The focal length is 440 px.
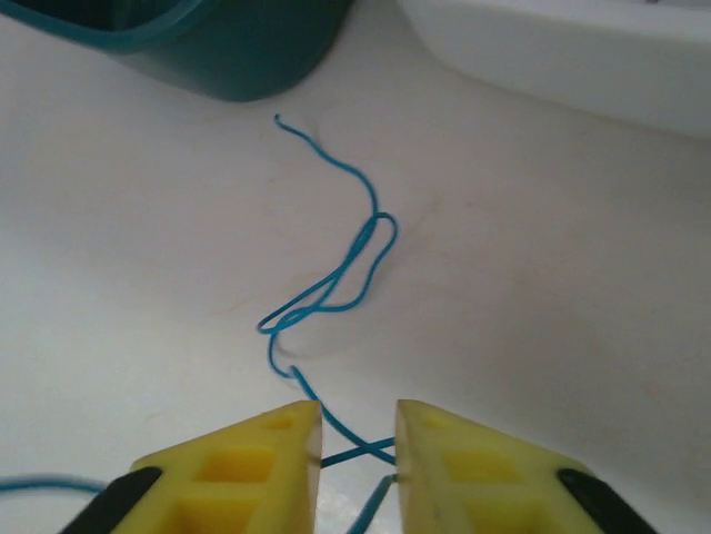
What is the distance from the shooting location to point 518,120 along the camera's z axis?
145mm

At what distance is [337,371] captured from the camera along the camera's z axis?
0.523 feet

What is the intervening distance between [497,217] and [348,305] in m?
0.060

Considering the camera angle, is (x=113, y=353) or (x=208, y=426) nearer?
(x=208, y=426)

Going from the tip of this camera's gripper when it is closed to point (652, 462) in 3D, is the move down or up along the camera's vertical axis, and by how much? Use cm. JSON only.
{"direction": "down", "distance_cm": 2.0}

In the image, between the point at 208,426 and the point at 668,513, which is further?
the point at 208,426

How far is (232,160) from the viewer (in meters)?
0.193

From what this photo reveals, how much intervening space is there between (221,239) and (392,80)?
0.096 metres

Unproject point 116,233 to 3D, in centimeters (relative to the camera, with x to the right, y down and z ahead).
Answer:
(-11.9, -1.7, 21.7)

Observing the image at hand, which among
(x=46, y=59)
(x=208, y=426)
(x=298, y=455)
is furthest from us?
(x=46, y=59)

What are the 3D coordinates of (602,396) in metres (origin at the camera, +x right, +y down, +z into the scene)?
(0.072, 0.037, 0.125)

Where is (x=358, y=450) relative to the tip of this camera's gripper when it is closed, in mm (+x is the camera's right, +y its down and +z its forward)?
(0, 30, 58)

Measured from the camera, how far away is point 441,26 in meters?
0.115

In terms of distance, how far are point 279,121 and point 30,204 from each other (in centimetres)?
17.0

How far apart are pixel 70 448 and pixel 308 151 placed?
0.182 m

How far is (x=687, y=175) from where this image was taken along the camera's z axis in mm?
124

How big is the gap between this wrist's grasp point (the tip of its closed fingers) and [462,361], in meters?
0.059

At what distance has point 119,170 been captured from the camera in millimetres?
222

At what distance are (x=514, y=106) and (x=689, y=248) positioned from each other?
0.068 m

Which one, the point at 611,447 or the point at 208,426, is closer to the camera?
the point at 611,447

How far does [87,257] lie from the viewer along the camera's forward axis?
223mm

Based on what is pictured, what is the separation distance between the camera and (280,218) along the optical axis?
7.03 inches

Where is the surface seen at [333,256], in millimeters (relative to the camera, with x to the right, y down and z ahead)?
(-7, -4, 166)

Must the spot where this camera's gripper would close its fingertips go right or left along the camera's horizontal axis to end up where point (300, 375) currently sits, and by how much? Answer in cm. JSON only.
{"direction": "left", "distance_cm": 2.1}

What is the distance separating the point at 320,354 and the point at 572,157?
0.357 ft

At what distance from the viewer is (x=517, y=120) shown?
0.146m

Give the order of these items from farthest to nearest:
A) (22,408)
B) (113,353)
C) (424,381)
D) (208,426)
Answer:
(22,408) → (113,353) → (208,426) → (424,381)
